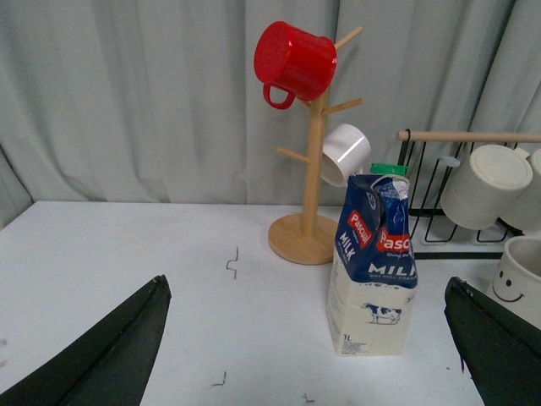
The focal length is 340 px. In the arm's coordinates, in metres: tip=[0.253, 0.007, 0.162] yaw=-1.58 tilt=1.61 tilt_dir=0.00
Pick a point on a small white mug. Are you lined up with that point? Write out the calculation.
Small white mug: at (347, 147)
Going straight down, the gripper lands: below the picture
Offset right in the picture ≈ 0.101 m
Offset up in the picture ≈ 0.378 m
Picture right, in the arm's axes = (cos(yaw), sin(yaw)) = (cos(-1.58), sin(-1.58)) = (-0.009, -1.000)
Picture up, in the arm's axes = (-sin(yaw), cos(yaw)) = (1.000, -0.009)
Move = offset right * picture right + offset up * picture up = 0.101 * (-0.009, -1.000) + 0.378 * (1.000, -0.009) = (0.377, -0.104) m
New position = tip + move = (0.253, 0.007) + (0.377, -0.104) = (0.630, -0.097) m
Distance to move = sqrt(0.377^2 + (-0.104)^2) = 0.391 m
Lined up (within 0.02 m)? 0.391 >= 0.02, so no
